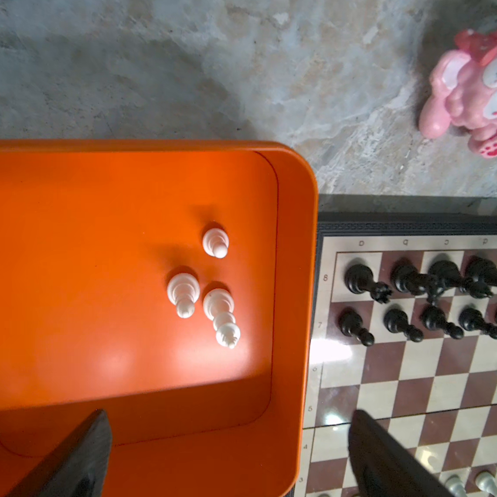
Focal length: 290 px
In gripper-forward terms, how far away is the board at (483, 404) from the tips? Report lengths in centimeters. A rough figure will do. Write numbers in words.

ten centimetres

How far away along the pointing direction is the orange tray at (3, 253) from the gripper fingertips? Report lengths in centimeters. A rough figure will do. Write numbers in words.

eight centimetres

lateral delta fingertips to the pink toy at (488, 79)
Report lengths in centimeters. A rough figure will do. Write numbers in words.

right by thirteen centimetres

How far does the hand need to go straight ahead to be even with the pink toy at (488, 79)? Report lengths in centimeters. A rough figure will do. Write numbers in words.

eleven centimetres

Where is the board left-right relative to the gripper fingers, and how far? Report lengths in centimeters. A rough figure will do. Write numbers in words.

right by twenty-one centimetres

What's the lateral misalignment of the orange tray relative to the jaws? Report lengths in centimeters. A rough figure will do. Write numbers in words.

left by twelve centimetres

